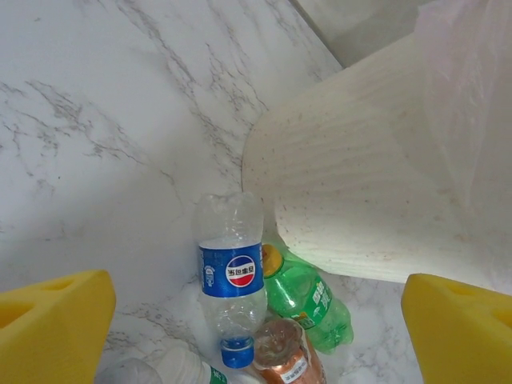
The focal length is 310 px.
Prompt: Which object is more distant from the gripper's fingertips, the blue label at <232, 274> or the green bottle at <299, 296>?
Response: The green bottle.

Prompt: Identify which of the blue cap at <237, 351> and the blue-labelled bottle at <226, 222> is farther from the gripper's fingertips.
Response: The blue cap.

